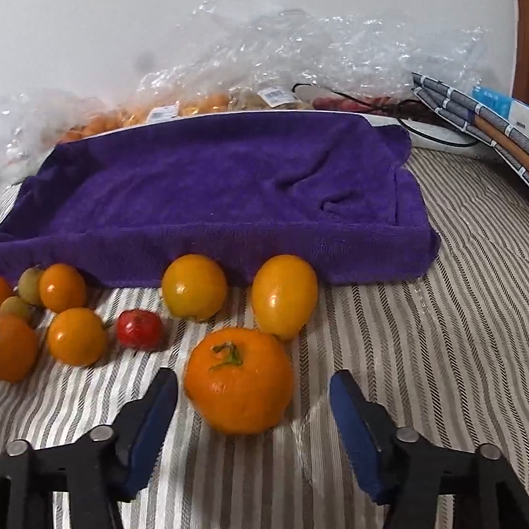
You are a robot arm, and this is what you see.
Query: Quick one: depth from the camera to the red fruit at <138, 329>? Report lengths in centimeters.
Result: 13.9 cm.
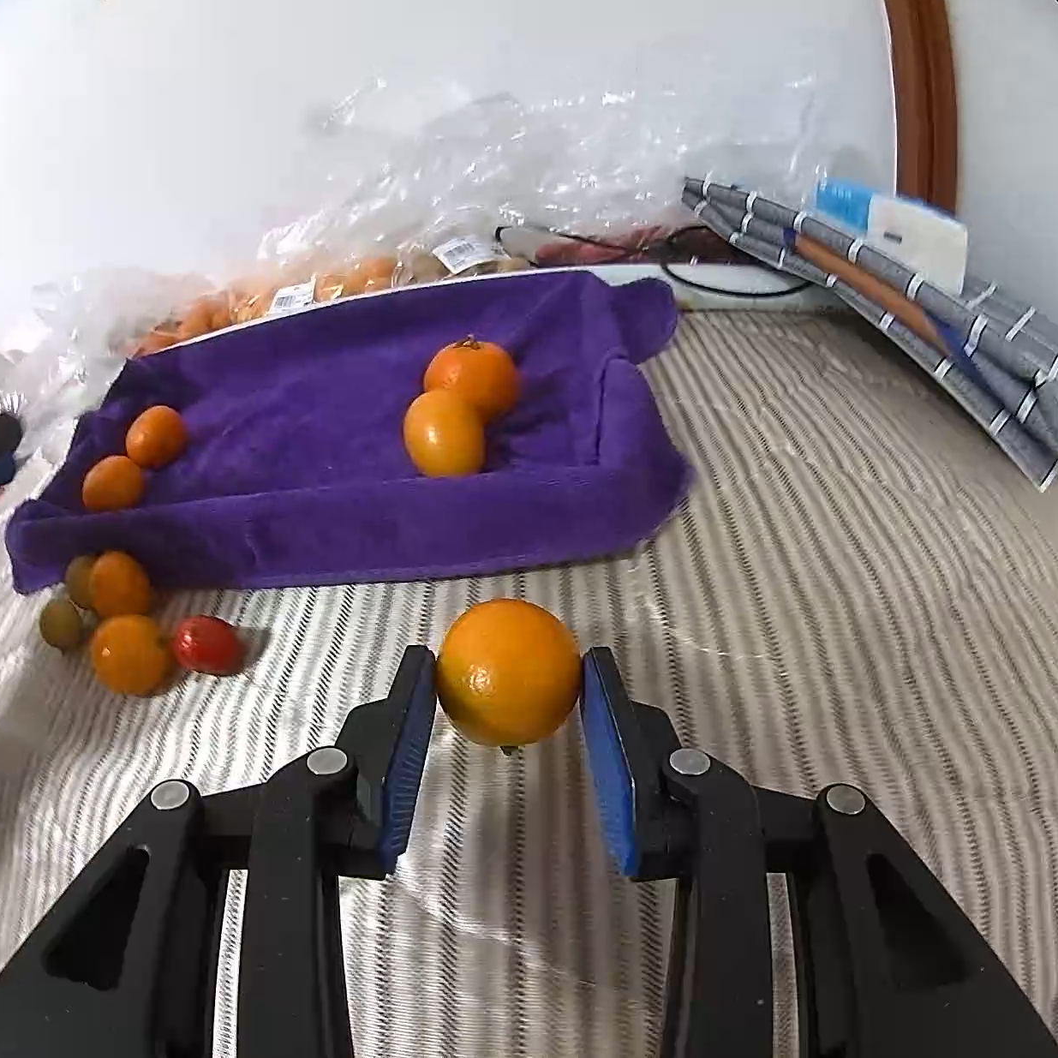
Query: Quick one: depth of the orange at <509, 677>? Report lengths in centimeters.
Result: 10.5 cm.
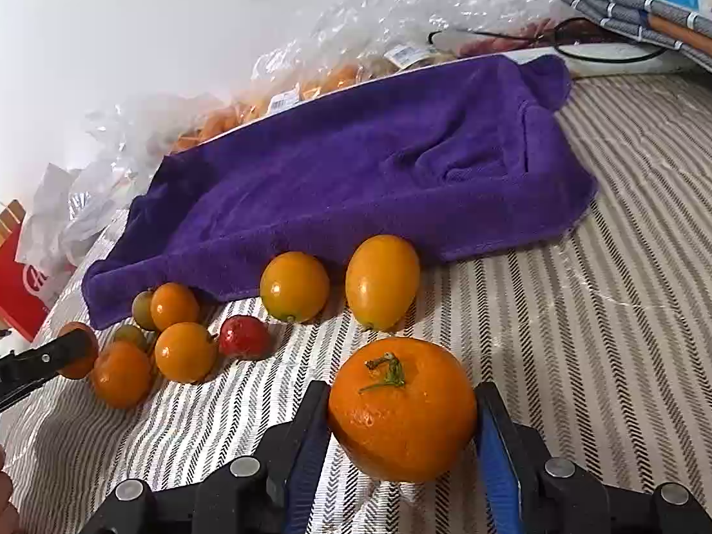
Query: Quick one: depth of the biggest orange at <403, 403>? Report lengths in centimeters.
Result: 9.7 cm.
